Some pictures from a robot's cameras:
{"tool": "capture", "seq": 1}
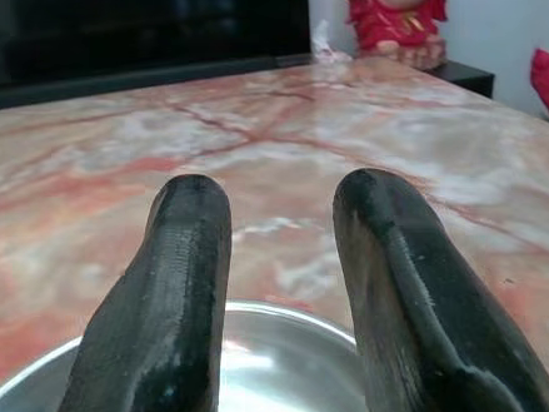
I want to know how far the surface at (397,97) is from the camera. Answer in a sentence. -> The surface at (397,97) lies at roughly 26.4 in from the camera.
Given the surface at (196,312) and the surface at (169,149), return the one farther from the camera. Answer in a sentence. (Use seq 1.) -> Ranking the surface at (196,312) and the surface at (169,149) by depth, the farther comes out as the surface at (169,149).
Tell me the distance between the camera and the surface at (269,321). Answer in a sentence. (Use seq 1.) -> The photo places the surface at (269,321) at a depth of 9.6 in.
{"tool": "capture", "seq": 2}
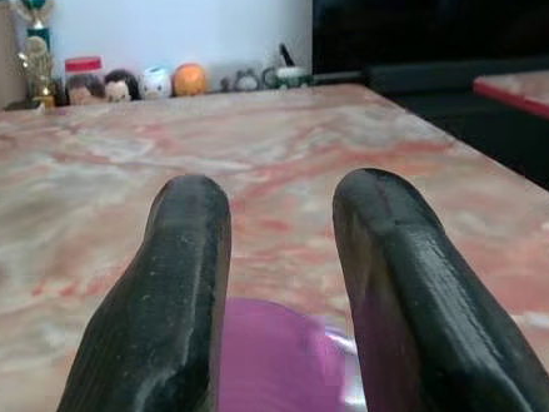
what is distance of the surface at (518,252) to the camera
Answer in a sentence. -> The z-distance from the camera to the surface at (518,252) is 15.6 in.
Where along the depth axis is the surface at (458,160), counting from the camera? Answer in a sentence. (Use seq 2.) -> The surface at (458,160) lies at roughly 22.8 in from the camera.
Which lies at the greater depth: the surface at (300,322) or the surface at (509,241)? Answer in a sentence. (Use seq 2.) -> Between the surface at (300,322) and the surface at (509,241), the object deeper in the scene is the surface at (509,241).
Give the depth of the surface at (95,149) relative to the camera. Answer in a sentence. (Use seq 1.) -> The surface at (95,149) has a depth from the camera of 22.7 in.
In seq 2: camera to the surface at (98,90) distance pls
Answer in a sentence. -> The surface at (98,90) sits 55.8 in from the camera.
